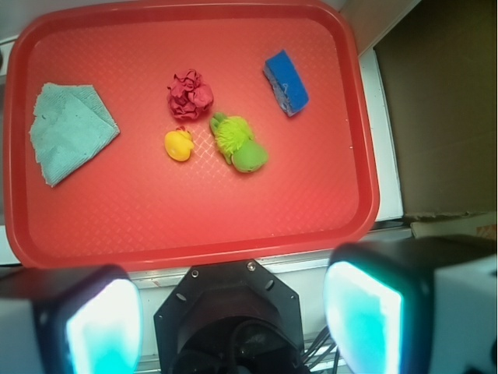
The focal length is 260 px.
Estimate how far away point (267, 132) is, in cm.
28.6
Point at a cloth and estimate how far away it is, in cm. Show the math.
Location: (69, 129)
Edge pixels: (33, 145), (102, 102)
Span in the image = sqrt((102 - 33)^2 + (145 - 102)^2) = 81 px
True span ≈ 8.6 cm
Distance = focal length * true span / span in the image = 260 * 8.6 / 81 = 27.6 cm
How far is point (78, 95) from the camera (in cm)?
25.8
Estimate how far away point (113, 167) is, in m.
0.27
